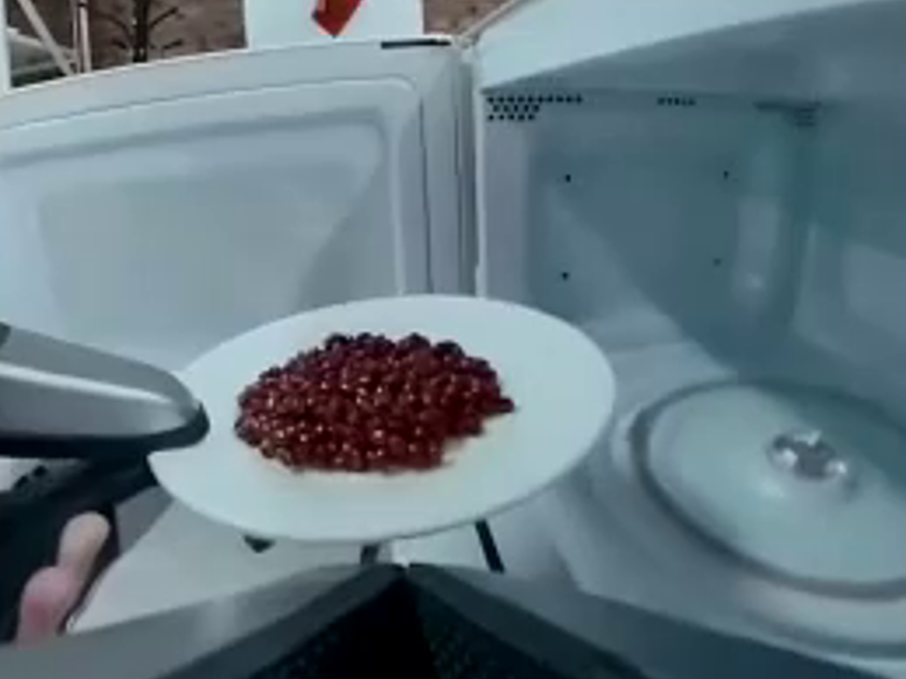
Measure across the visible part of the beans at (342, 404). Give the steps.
Actual size ≈ 8.3 cm
Endpoints: (239, 404), (512, 404)
Size in pixels = 512 - 239 = 273 px
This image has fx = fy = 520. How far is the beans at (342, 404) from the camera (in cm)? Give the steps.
Distance = focal length × actual size / size in pixels = 520 × 8.3 / 273 = 15.8 cm
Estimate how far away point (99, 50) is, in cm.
167.8
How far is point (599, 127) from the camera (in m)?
0.27
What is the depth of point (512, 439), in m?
0.13
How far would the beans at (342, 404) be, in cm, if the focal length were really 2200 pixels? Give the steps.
Distance = focal length × actual size / size in pixels = 2200 × 8.3 / 273 = 66.9 cm
